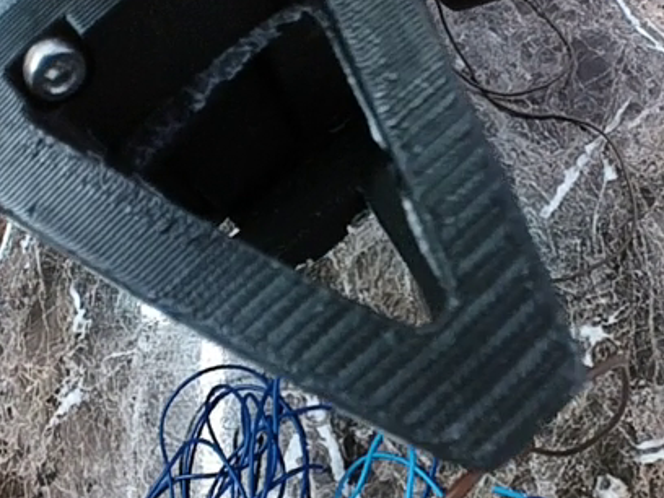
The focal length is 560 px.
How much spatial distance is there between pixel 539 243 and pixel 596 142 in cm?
6.3

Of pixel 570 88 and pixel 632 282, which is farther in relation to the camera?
pixel 570 88

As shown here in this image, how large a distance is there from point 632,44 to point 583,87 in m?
0.05

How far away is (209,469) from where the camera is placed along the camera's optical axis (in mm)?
225

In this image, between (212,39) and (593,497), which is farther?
(593,497)

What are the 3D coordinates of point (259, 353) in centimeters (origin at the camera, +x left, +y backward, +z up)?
(0.7, -5.4, -1.0)

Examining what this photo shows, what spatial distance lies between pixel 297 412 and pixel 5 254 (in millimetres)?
213

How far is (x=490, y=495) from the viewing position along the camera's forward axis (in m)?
0.20

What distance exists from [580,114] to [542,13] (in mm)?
75

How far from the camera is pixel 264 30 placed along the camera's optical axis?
0.07m

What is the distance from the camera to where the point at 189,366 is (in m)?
0.25

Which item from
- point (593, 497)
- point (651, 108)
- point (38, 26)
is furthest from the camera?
point (651, 108)

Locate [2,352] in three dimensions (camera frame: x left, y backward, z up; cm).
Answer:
(18.8, -27.6, -5.7)

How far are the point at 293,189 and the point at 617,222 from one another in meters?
0.18

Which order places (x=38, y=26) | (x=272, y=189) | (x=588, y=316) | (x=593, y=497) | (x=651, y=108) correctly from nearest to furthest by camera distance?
(x=38, y=26) < (x=272, y=189) < (x=593, y=497) < (x=588, y=316) < (x=651, y=108)

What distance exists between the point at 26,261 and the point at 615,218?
316 millimetres

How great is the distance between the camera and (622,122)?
0.24m

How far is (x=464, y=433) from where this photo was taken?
0.05 metres

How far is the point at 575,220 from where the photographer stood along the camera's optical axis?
23.2 centimetres

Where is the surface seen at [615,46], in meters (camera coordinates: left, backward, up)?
(-0.154, -0.265, 0.113)

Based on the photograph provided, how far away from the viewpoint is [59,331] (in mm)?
272

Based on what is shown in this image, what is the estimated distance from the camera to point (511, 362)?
5.1 centimetres

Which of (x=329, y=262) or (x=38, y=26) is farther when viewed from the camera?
(x=329, y=262)
